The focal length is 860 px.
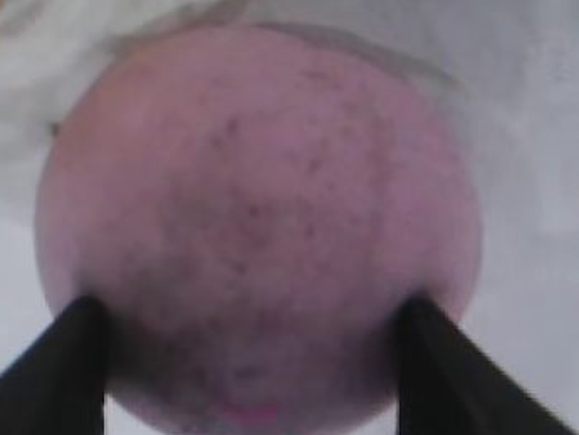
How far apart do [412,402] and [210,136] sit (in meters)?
0.043

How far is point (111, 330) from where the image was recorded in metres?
0.114

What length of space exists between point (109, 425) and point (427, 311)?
85mm

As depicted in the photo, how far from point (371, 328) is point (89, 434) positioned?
1.52 inches

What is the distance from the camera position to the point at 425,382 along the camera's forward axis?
0.356ft

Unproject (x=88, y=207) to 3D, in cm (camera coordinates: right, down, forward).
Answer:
(-2.7, -0.1, 11.3)

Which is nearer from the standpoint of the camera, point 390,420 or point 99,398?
point 99,398

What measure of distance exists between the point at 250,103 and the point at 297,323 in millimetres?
28

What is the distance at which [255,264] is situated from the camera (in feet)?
0.350

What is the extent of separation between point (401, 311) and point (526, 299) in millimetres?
41

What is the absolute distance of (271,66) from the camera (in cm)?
11.1

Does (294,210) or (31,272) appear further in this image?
(31,272)

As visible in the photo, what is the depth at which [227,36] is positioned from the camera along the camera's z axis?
0.384ft

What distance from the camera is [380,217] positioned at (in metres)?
0.111

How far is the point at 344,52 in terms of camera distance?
0.424 ft

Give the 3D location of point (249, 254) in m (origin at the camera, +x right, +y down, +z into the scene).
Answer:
(-0.005, 0.005, 0.106)

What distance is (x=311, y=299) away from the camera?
0.108 meters

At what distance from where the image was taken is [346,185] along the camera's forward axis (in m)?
0.108

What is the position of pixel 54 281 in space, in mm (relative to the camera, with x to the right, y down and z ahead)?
(-33, 9, 121)
